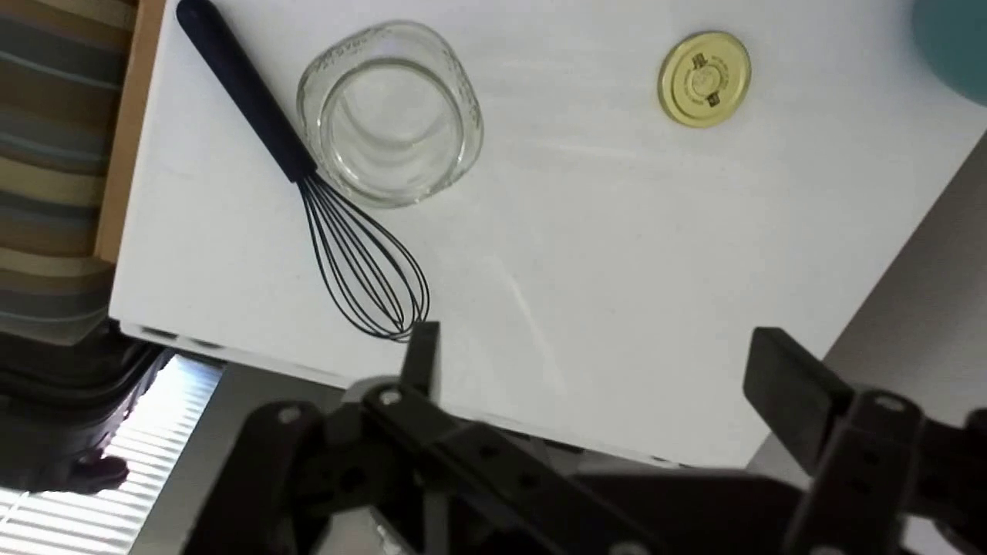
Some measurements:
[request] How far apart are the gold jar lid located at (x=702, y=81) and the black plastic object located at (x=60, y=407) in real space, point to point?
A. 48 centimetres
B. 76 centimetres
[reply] B.
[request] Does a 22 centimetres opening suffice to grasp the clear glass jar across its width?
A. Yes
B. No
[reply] A.
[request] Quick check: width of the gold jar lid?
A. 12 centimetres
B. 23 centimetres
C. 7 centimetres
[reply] C.
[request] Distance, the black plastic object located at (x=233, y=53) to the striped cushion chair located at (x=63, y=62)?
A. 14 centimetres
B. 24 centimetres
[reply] A.
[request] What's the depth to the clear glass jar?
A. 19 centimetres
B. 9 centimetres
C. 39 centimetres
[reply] C.
